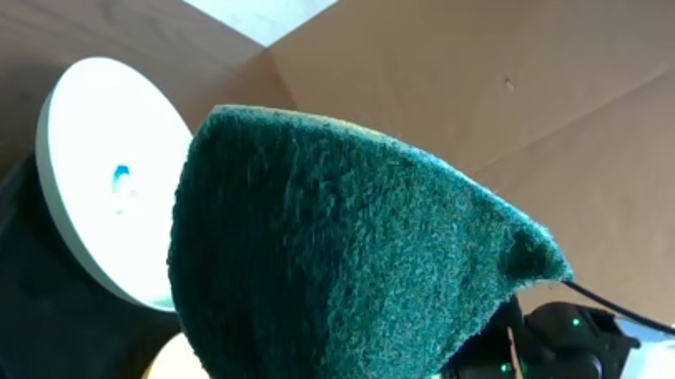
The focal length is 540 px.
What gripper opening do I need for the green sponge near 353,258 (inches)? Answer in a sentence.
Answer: The width across the green sponge near 353,258 works out to 2.0 in.
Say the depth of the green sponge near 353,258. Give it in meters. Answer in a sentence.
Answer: From where the picture was taken, the green sponge near 353,258 is about 0.081 m away.
